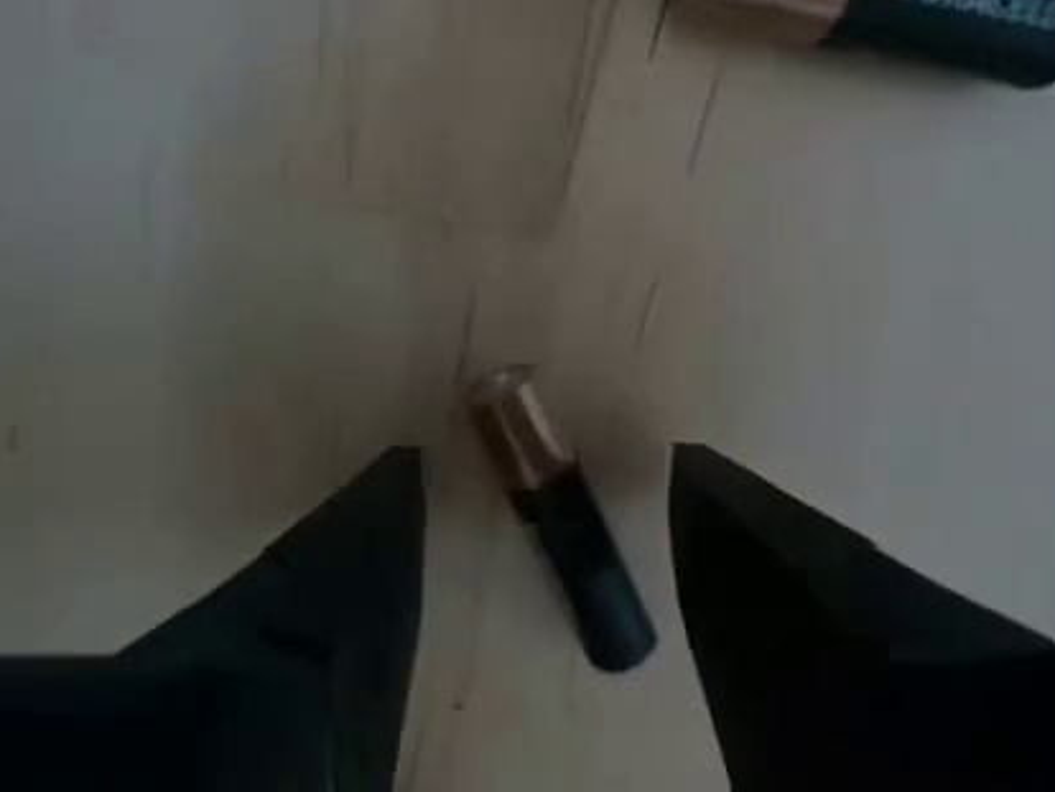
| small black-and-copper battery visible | YES |
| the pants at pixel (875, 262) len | pants not visible |
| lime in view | NO |
